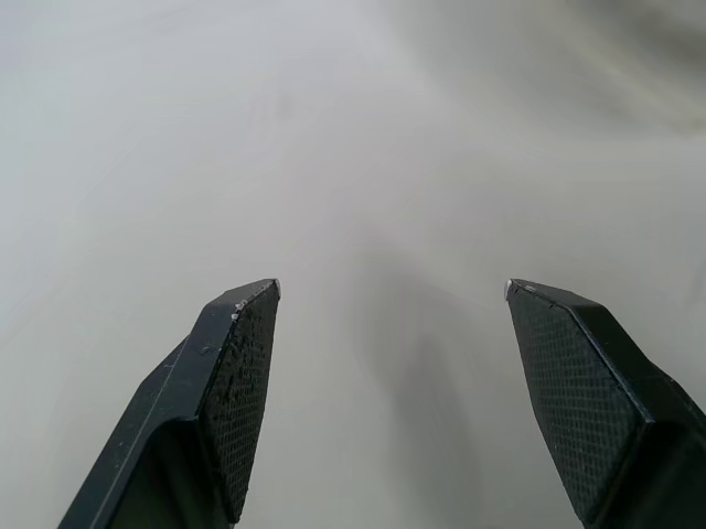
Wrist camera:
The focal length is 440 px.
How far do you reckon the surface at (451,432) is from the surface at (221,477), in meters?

Close to 0.073 meters.

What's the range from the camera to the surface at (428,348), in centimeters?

13.5 centimeters or so.

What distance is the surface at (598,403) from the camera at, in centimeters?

I'd say 6.6 centimeters.

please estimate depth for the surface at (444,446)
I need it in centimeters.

11.6 centimeters.

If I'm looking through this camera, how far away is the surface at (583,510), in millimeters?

Around 67 millimeters.

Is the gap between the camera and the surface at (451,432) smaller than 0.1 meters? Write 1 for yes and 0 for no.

0

